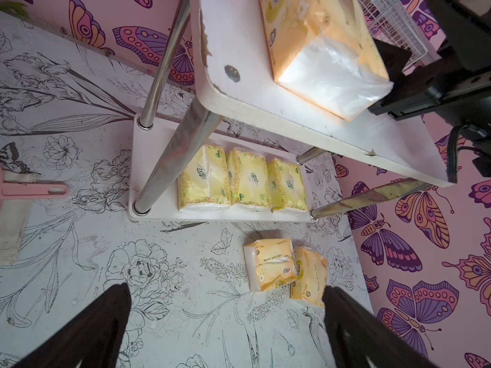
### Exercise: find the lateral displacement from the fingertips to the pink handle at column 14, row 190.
Just about 322mm to the left.

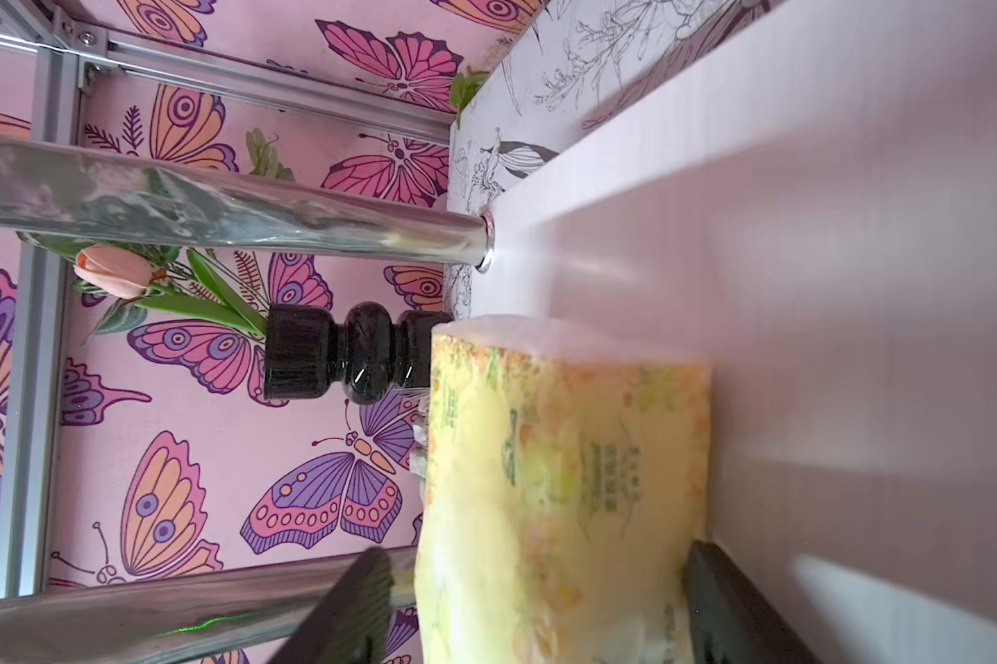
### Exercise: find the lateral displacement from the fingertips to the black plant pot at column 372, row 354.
Just about 176mm to the left.

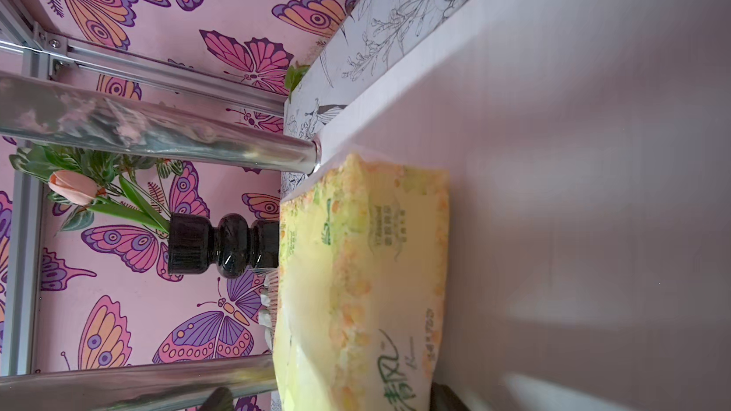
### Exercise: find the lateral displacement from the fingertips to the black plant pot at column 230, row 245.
Just about 164mm to the left.

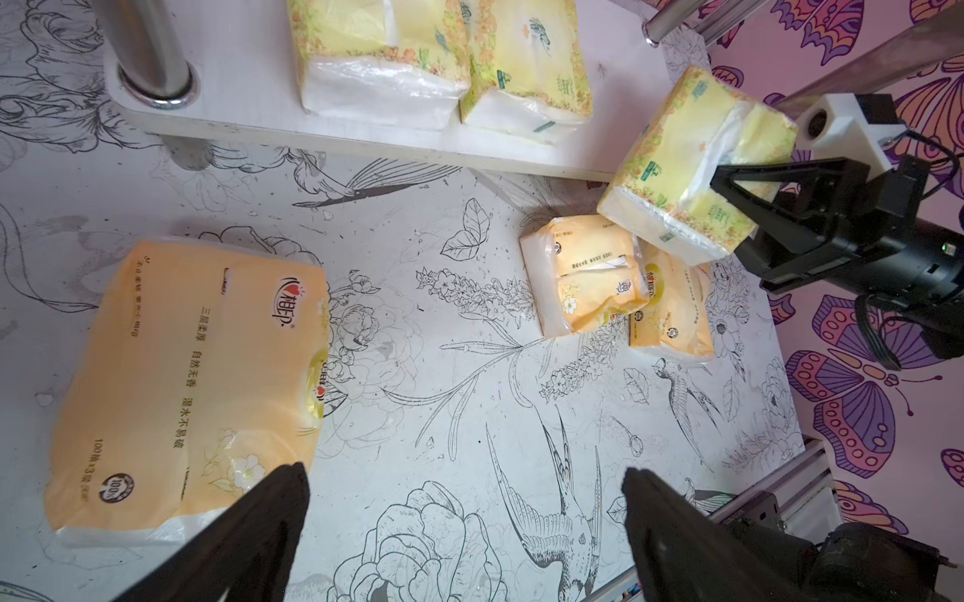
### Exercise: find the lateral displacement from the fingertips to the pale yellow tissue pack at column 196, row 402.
Just about 131mm to the left.

